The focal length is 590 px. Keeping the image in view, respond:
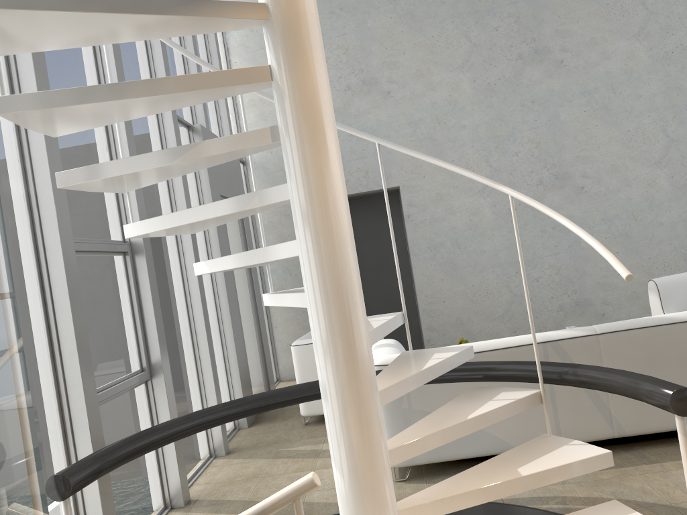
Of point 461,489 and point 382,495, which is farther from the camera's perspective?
point 461,489

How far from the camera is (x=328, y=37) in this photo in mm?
7162

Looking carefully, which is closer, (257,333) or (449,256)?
(257,333)

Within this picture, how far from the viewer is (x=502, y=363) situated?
2.85 m

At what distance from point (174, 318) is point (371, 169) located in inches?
142

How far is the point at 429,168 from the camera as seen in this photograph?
7.08 meters

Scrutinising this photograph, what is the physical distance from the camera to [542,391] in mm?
2598

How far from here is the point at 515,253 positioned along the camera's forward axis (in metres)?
7.01

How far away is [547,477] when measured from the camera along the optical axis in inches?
88.3

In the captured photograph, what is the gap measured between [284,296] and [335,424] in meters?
0.76

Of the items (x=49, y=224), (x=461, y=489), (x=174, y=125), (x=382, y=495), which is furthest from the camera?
(x=174, y=125)

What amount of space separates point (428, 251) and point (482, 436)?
12.8 feet

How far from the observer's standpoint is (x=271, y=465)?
160 inches

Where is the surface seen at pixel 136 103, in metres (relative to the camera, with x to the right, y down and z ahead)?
(-0.71, -0.53, 2.04)

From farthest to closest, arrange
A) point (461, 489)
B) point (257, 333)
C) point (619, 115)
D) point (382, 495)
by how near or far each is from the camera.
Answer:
point (619, 115) > point (257, 333) > point (461, 489) > point (382, 495)

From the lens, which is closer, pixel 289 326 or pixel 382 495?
pixel 382 495

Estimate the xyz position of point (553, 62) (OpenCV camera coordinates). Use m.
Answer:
(2.46, -2.29, 6.97)

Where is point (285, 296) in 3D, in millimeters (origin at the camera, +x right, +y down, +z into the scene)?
(-251, 170, 2574)

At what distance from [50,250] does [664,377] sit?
3219 millimetres

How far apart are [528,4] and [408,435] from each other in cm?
628

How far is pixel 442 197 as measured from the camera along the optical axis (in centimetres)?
707

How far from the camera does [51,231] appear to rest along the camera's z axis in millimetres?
2664

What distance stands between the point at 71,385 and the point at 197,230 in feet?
2.92
